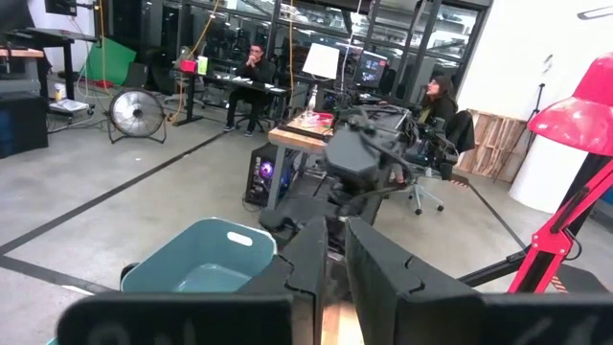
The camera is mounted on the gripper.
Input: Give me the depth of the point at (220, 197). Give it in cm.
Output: Estimated at 262.4 cm.
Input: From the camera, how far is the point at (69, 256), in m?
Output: That's 1.716 m.
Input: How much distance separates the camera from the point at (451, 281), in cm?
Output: Roughly 6.3 cm.
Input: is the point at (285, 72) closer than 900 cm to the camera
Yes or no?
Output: Yes.
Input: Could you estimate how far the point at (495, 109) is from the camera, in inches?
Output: I'd say 153.3 in.
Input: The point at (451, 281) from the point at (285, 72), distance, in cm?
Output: It's about 405.5 cm.
